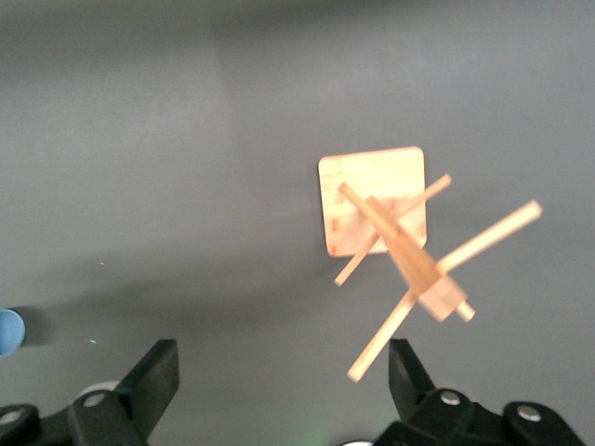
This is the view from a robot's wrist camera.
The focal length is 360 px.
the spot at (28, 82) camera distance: 55.4 centimeters
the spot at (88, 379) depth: 67.4 centimeters
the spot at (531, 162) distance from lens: 56.4 centimeters
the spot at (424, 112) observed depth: 55.1 centimeters
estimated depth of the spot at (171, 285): 62.6 centimeters
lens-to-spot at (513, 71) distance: 53.4 centimeters
